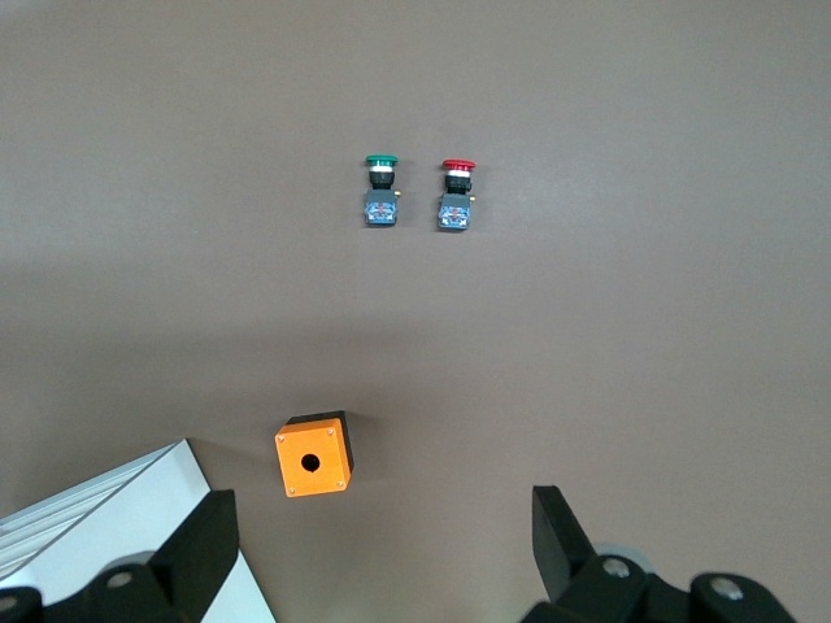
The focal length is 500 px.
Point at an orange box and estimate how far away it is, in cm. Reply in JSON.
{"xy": [313, 441], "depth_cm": 58.2}
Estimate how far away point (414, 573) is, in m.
0.668
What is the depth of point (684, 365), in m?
0.618
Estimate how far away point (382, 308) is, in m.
0.622
